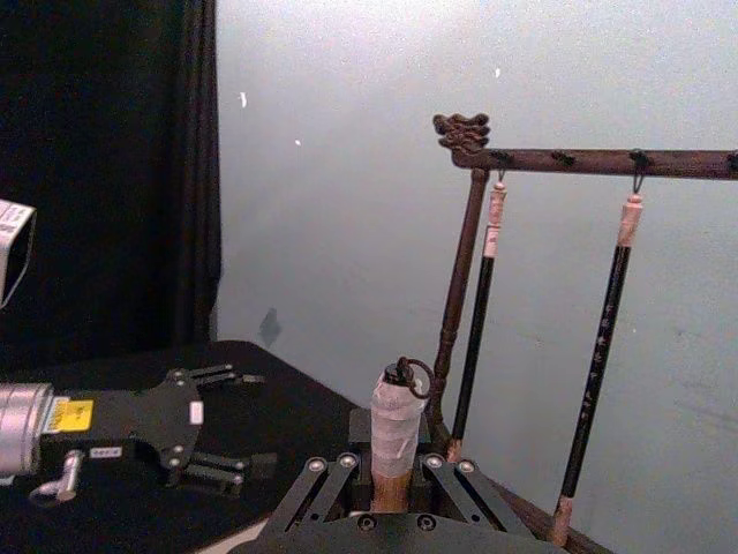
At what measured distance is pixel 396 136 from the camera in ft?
1.907

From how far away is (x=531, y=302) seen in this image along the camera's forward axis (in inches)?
18.34

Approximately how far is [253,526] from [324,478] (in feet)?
1.088

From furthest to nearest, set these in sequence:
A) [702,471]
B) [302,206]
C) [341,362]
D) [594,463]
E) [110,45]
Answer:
[110,45] > [302,206] > [341,362] > [594,463] > [702,471]

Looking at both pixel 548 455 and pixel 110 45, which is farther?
pixel 110 45

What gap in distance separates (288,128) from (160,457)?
0.581 metres

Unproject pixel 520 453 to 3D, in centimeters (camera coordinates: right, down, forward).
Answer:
(16.5, 18.8, 48.4)

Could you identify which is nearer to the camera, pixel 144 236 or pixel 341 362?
pixel 341 362

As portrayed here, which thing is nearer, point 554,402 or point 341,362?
point 554,402

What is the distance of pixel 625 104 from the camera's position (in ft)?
1.285

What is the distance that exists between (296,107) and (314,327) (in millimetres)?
354

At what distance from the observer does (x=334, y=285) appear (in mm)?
689

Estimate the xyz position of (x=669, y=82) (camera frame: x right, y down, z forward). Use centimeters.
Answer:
(24.8, -15.9, 36.8)

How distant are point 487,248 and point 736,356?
0.735 feet

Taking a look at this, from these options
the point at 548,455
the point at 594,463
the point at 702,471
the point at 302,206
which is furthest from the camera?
the point at 302,206

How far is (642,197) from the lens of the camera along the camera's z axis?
38.7cm

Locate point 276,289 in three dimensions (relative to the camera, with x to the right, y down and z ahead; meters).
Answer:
(-0.160, 0.021, 0.805)

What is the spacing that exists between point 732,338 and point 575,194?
172 mm

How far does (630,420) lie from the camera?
0.405 meters

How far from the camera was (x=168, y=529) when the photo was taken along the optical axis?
394 millimetres

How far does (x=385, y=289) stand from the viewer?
0.613 meters

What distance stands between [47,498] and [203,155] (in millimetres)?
735

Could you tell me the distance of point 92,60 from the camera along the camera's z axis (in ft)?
2.566
